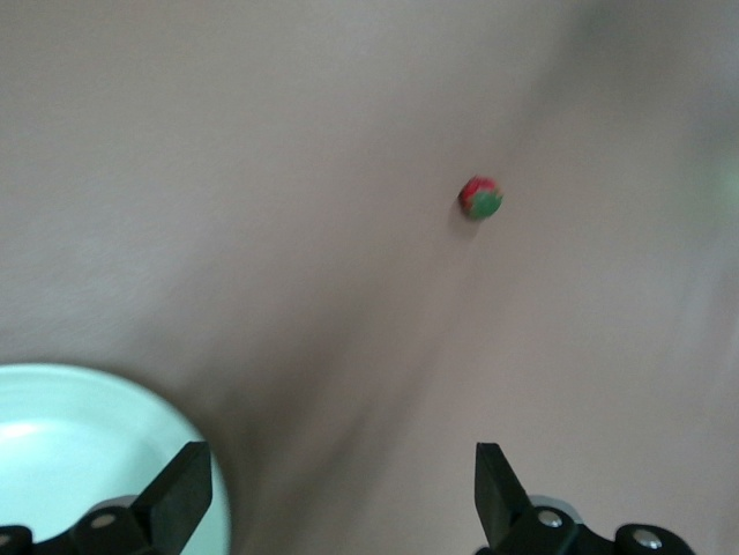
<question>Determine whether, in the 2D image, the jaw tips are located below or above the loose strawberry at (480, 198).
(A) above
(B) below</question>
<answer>(B) below</answer>
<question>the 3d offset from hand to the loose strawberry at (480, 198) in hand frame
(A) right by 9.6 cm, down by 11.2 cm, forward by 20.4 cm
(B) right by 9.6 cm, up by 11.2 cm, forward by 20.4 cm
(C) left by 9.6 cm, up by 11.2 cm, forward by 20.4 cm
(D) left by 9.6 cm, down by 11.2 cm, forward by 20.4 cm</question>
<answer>(B) right by 9.6 cm, up by 11.2 cm, forward by 20.4 cm</answer>
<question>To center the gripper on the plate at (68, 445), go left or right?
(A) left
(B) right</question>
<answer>(A) left</answer>
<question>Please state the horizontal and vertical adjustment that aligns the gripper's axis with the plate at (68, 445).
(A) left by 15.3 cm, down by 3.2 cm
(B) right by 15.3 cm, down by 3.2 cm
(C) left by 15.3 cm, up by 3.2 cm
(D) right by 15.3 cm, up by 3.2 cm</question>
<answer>(A) left by 15.3 cm, down by 3.2 cm</answer>
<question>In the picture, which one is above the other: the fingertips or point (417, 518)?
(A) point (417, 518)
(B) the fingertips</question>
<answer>(B) the fingertips</answer>
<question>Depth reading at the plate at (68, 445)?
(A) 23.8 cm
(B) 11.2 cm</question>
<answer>(A) 23.8 cm</answer>
